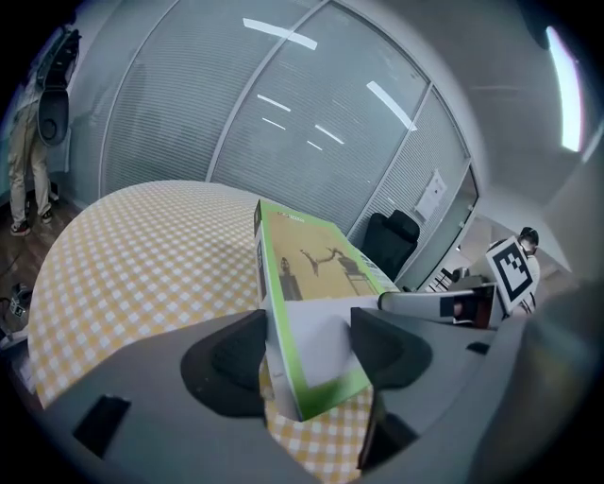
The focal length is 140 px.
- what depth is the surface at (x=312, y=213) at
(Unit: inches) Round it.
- 40 in
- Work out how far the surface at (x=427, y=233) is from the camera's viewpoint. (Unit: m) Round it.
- 1.39 m
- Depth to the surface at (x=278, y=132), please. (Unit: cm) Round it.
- 72 cm
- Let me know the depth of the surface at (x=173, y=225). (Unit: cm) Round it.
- 23 cm
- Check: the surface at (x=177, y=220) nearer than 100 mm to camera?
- nope
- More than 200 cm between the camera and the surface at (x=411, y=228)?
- nope
